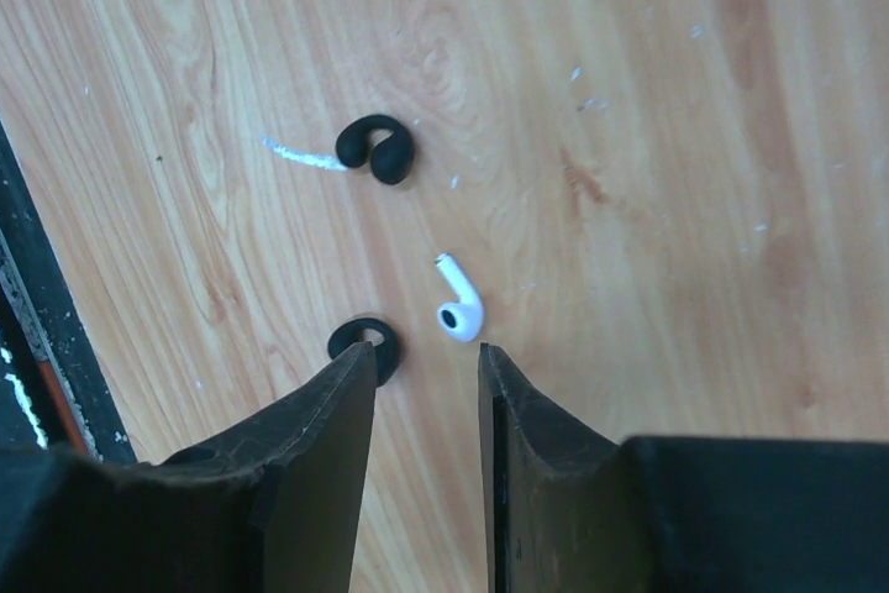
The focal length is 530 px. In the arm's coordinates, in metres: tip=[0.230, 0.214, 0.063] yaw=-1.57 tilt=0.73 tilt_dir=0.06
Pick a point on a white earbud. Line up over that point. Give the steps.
White earbud: at (459, 315)
Where the gripper would land: (435, 322)
Offset right in the image ≈ 0.009 m
Offset up in the image ≈ 0.003 m
Image right, in the arm's axes = (cos(yaw), sin(yaw)) = (cos(-1.57), sin(-1.57)) = (0.001, -1.000)
Image up, in the arm's axes = (-sin(yaw), cos(yaw)) = (1.000, 0.001)
Move = offset right × image right + offset up × image up = 0.009 × (0.001, -1.000) + 0.003 × (1.000, 0.001) = (0.003, -0.009) m
Target = tip + move = (0.230, 0.214) + (0.003, -0.009) = (0.233, 0.205) m
Length of the move = √(0.003² + (-0.009)²) = 0.009 m
Lined up before moving (within 0.02 m)? 0.009 < 0.02, so yes
